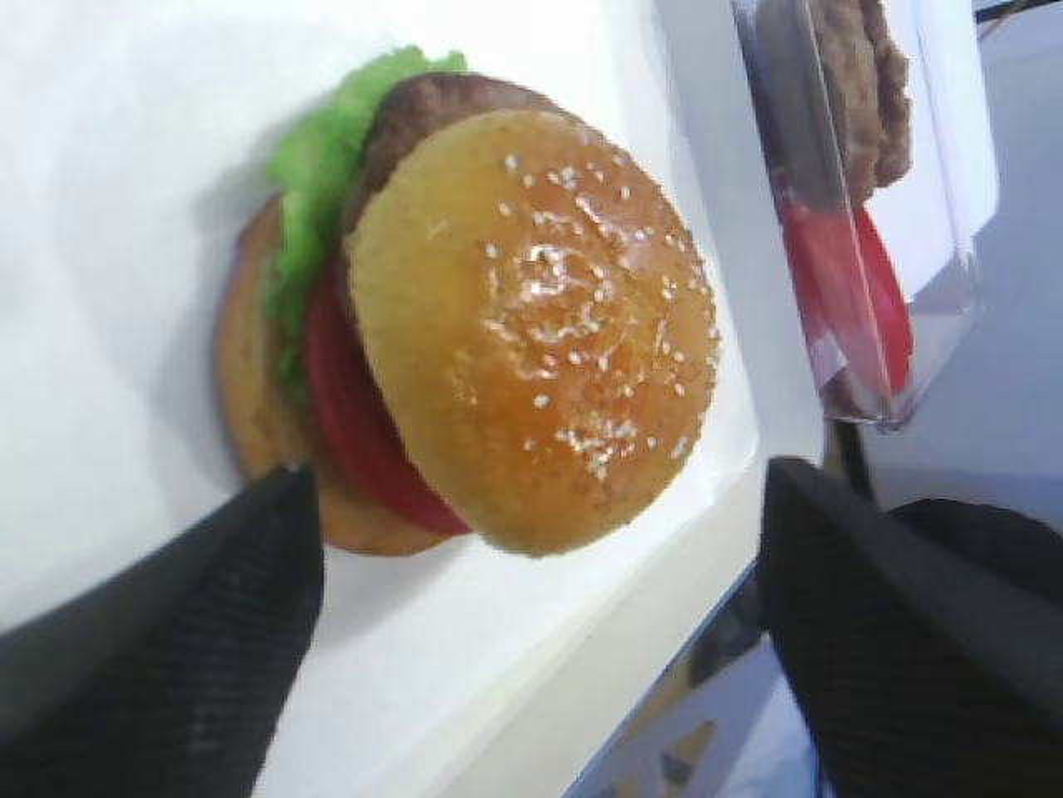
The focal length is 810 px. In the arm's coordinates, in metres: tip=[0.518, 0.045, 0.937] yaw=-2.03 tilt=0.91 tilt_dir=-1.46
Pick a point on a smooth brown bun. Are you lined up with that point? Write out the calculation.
Smooth brown bun: pixel (533, 298)
Going straight down, the gripper lands at: (252, 510)
Offset right in the image ~ 0.010 m
Offset up in the image ~ 0.040 m
Image right, in the arm's axes = (cos(yaw), sin(yaw)) = (cos(-2.03), sin(-2.03)) = (-0.443, -0.896)
Image up, in the arm's axes = (-sin(yaw), cos(yaw)) = (0.896, -0.443)
Move = offset right * image right + offset up * image up = 0.010 * (-0.443, -0.896) + 0.040 * (0.896, -0.443) = (0.031, -0.027) m
Target = tip + move = (0.518, 0.045) + (0.031, -0.027) = (0.549, 0.018) m
Length of the move = sqrt(0.031**2 + (-0.027)**2) = 0.041 m
Lined up (within 0.02 m)? 0.041 >= 0.02, so no
